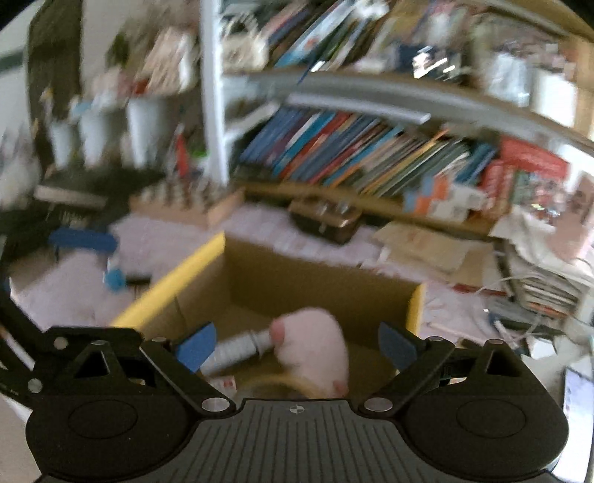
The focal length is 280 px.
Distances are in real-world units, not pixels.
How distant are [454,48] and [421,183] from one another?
32.5 centimetres

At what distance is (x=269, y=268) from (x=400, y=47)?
1.649 ft

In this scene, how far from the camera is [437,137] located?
0.507m

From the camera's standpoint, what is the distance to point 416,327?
0.692ft

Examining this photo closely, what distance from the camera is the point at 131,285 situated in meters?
0.408

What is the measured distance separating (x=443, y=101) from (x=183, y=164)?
703 millimetres

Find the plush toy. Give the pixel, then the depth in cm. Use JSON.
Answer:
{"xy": [316, 349], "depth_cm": 25.1}

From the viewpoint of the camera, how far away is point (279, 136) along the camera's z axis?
2.131 ft

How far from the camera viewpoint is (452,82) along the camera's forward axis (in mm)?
391

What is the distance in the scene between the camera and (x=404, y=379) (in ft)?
0.216

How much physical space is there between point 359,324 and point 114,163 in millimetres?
1064

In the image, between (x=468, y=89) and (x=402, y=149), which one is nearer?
(x=468, y=89)

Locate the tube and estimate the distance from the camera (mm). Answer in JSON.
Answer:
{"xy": [237, 351], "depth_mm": 291}

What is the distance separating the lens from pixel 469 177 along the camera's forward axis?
0.532 metres

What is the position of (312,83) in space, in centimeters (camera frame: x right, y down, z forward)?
(3.4, -42.2, 58.5)

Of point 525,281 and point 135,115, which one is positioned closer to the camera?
point 525,281

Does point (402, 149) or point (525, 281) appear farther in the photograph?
point (402, 149)

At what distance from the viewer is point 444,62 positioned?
37.9cm

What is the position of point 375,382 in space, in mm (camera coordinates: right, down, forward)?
(87, 143, 283)
